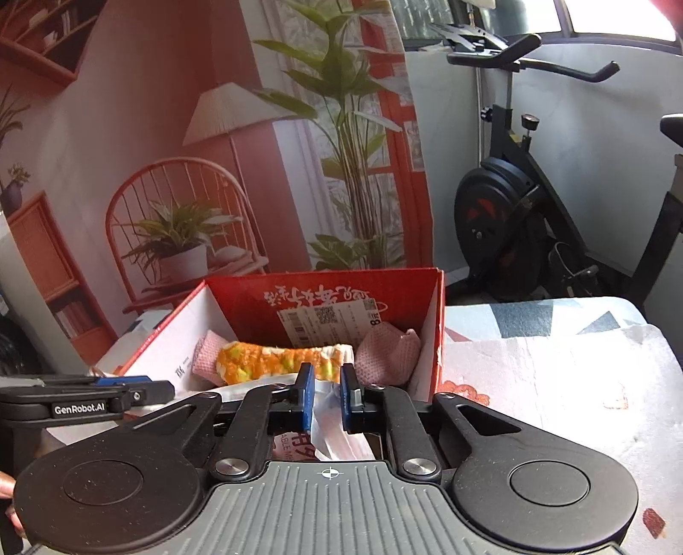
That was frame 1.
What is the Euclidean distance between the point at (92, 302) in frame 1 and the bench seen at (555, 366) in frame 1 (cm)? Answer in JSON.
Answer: {"answer_cm": 110.0}
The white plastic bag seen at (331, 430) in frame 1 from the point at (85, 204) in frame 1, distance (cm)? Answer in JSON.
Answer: {"answer_cm": 89.6}
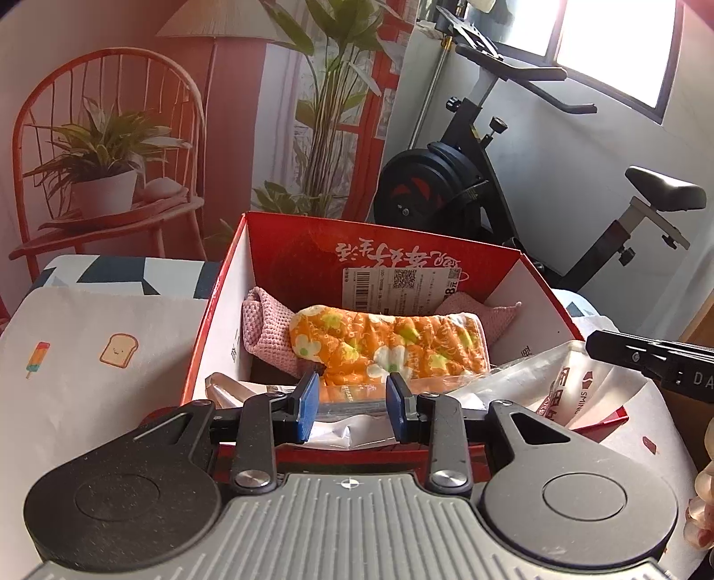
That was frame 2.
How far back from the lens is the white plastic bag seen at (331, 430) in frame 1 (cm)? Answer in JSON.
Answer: {"answer_cm": 12.7}
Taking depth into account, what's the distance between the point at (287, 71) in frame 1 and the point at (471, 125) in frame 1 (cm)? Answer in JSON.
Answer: {"answer_cm": 85.7}
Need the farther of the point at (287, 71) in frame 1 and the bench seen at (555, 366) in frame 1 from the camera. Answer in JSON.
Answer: {"answer": "point at (287, 71) in frame 1"}
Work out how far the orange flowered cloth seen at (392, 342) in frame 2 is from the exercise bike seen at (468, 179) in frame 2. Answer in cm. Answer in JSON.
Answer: {"answer_cm": 86.6}
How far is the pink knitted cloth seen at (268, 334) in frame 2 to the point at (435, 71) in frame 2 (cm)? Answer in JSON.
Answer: {"answer_cm": 139.8}
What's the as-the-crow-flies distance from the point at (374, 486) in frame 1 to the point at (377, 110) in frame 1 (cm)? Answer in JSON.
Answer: {"answer_cm": 87.2}
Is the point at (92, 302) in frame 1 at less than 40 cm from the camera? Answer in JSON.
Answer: {"answer": false}
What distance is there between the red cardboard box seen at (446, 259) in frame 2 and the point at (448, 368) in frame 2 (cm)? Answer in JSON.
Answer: {"answer_cm": 12.9}
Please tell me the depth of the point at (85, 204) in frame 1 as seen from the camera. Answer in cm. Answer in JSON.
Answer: {"answer_cm": 65.6}
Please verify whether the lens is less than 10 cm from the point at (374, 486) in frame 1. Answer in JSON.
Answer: {"answer": true}
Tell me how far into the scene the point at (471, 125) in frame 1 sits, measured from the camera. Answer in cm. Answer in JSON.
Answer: {"answer_cm": 109.8}
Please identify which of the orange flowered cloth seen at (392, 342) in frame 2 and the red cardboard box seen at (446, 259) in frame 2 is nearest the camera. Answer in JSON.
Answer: {"answer": "orange flowered cloth"}
